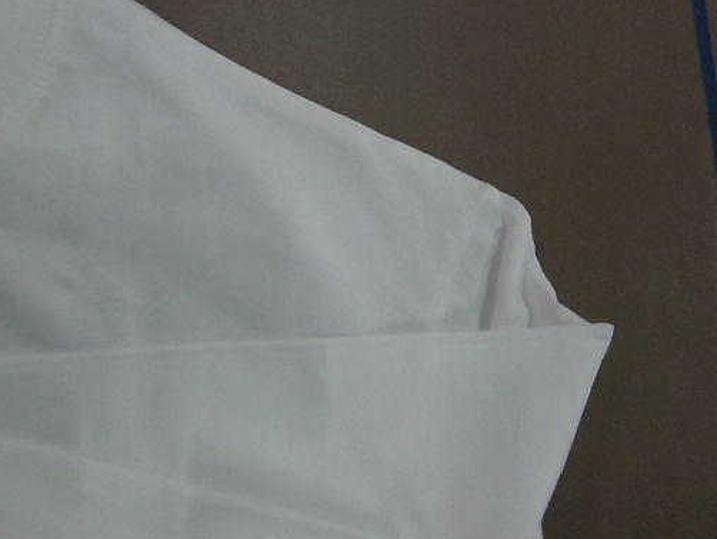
Prompt: What's farther from the viewpoint: pixel (370, 466) or pixel (592, 289)?
Response: Pixel (592, 289).

Prompt: Depth of pixel (352, 388) from the viewer?
Response: 23.2 centimeters.

Prompt: Could you tell me how far apart pixel (403, 106) and pixel (592, 289) really are?
Response: 11.4 centimeters.

Prompt: Find the depth of pixel (544, 69).
Response: 30.7 centimeters.

Prompt: How far is pixel (544, 69) located from pixel (370, 466)?
Response: 19.7 centimeters.

Prompt: Estimate how far from the lens pixel (552, 449) is.
Response: 22.7 centimeters.

Prompt: How far back from the lens is pixel (367, 263)?
Response: 24.7 centimeters.

Prompt: Kindly provide the distance between pixel (552, 449) and pixel (352, 388).
Response: 7.0 centimeters.

